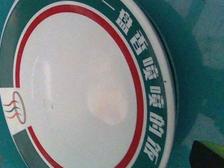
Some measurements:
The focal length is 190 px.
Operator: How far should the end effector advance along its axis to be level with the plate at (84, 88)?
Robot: 2.6 inches
